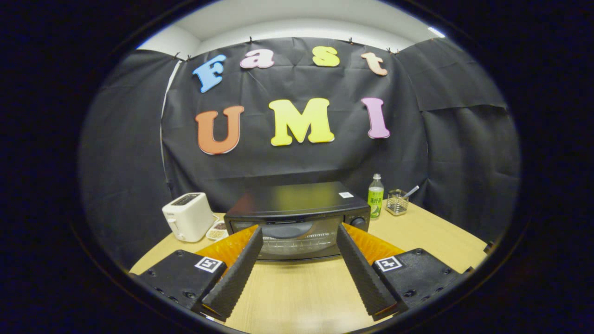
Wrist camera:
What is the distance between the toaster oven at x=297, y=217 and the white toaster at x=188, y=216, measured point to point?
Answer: 37.7cm
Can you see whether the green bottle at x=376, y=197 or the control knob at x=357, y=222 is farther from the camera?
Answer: the green bottle
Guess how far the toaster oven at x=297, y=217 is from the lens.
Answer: 28.1cm
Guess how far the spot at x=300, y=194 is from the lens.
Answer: 38.8cm
